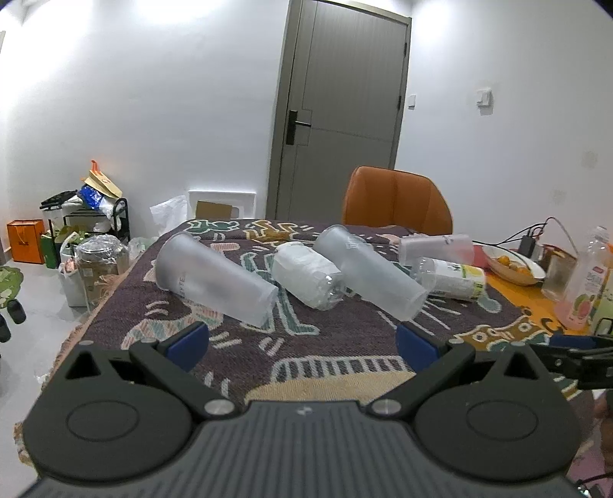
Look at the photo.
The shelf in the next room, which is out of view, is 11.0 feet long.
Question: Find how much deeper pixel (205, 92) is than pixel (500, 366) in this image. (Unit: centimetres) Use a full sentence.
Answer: Along the optical axis, pixel (205, 92) lies beyond pixel (500, 366) by 142.8 cm.

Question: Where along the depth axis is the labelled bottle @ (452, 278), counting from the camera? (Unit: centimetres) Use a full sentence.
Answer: Along the camera's viewing axis, the labelled bottle @ (452, 278) is 41.7 cm out.

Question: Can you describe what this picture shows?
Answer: A dark gripper reaches toward a table covered with a patterned cloth, where clear and frosted cups and bottles lie on their sides, with a brown chair and a grey door behind.

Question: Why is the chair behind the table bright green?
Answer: The chair behind the table is actually brown, not green.

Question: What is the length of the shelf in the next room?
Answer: 11.0 feet

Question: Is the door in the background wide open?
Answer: No, it's closed.

